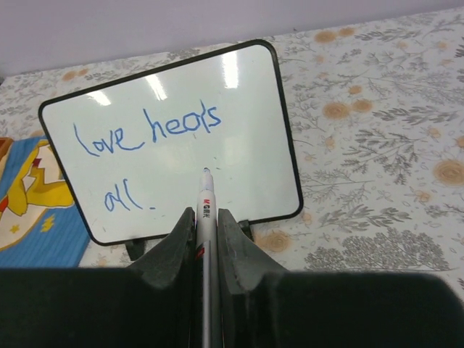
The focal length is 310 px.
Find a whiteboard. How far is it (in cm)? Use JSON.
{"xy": [191, 116], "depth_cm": 36.1}
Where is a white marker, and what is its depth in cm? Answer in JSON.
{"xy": [206, 328], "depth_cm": 9.1}
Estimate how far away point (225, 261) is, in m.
0.088
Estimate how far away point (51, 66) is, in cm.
82.8
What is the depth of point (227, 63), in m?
0.334
